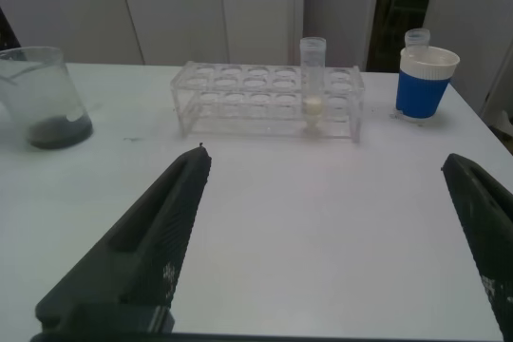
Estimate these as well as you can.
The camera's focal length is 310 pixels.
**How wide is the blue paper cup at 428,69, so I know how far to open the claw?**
roughly 61 mm

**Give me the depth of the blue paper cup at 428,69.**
roughly 397 mm

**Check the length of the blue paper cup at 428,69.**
roughly 99 mm

